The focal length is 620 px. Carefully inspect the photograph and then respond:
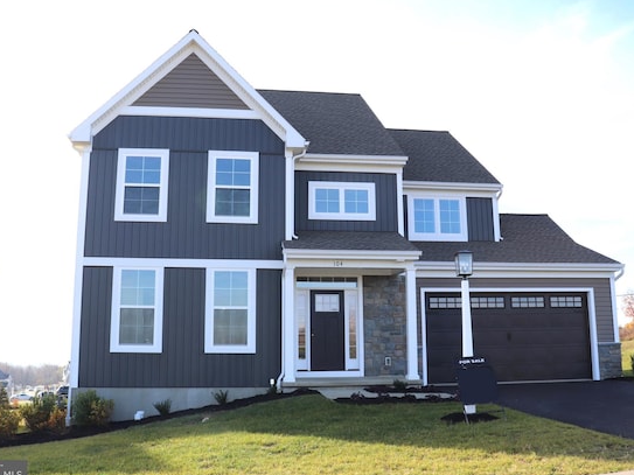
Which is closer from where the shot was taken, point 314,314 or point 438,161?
point 314,314

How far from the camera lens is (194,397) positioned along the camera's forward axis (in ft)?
44.9

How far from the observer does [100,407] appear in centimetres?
1290

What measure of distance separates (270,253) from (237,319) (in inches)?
65.8

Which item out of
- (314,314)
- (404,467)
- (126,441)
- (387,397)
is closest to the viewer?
(404,467)

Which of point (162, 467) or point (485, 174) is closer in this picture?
point (162, 467)

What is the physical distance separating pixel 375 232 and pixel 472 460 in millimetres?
8384

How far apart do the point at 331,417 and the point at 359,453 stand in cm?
243

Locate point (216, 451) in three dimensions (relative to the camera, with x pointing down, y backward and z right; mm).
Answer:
(3041, -8866, -1429)

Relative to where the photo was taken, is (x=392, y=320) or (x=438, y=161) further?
(x=438, y=161)

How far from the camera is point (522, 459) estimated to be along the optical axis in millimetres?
7844

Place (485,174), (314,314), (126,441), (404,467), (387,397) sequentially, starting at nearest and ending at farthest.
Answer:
(404,467) → (126,441) → (387,397) → (314,314) → (485,174)

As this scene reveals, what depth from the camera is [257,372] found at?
13.9 m

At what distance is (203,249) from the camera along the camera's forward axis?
14293 millimetres

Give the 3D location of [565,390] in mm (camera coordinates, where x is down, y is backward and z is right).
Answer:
(3614, -14684, 5877)

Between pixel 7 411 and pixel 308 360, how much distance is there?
6590mm

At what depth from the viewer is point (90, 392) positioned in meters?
13.1

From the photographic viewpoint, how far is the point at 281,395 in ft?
42.2

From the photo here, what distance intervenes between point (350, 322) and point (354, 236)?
214cm

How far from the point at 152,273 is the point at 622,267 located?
1256cm

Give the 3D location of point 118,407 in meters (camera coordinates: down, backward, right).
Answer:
(3.72, -13.59, -4.33)

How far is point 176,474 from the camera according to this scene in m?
7.76

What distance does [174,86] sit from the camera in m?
14.8
